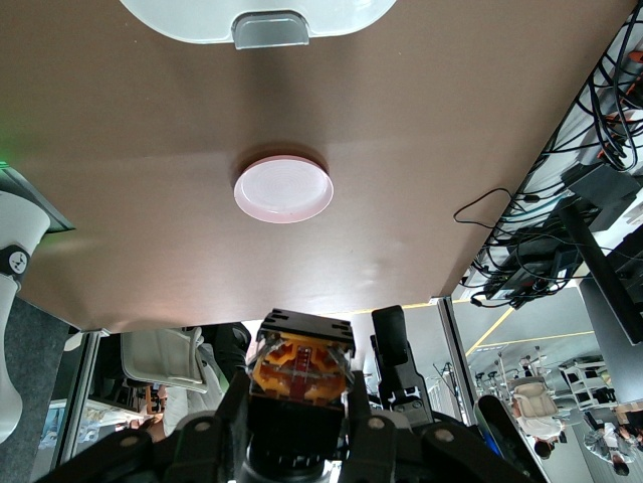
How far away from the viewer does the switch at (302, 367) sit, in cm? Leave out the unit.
14.1
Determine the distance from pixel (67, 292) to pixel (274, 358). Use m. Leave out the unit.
1.104
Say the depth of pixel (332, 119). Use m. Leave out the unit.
0.621
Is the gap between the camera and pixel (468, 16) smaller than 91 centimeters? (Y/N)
Y
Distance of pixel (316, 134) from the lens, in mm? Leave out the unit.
645
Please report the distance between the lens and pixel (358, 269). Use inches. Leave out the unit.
42.5
